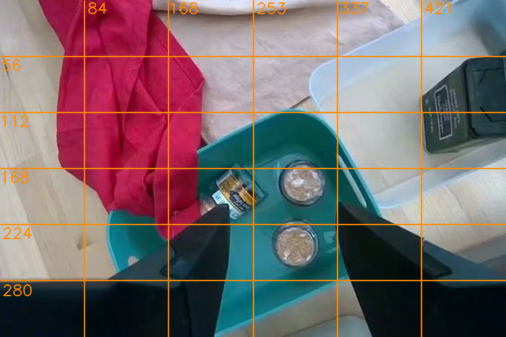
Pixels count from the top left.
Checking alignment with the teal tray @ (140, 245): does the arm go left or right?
left
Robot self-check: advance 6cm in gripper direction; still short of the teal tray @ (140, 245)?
yes
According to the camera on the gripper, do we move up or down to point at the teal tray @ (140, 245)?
down
